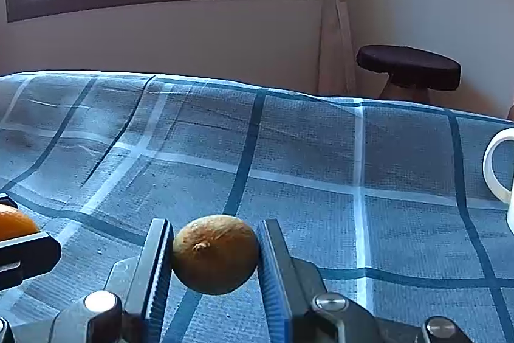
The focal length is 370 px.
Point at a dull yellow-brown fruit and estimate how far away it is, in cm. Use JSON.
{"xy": [214, 254], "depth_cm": 10.2}
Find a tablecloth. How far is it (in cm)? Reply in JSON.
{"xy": [268, 140], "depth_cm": 35.3}
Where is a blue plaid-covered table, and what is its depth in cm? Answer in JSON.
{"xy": [328, 152], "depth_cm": 33.5}
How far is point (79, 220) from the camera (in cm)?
26.9
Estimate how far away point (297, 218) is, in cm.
28.3
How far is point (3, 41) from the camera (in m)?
1.060
